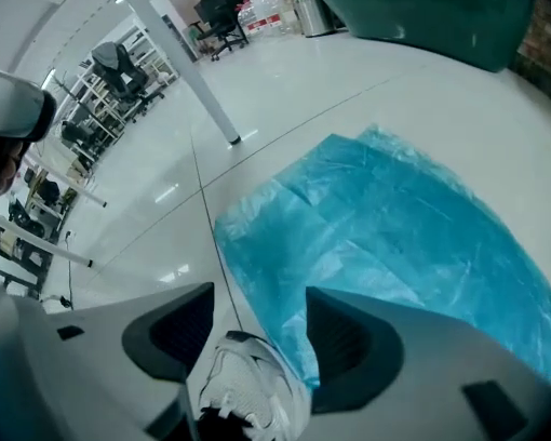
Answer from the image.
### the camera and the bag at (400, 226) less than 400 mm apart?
yes

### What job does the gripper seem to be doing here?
Probably picking up or handling blue plastic

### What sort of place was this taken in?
It looks like an indoor workspace or lab with a glossy, pale tiled floor.

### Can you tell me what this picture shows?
A two-jawed gripper is held above a shiny floor beside a flattened blue plastic sheet or bag, with a sneaker below and office chairs and shelves in the background.

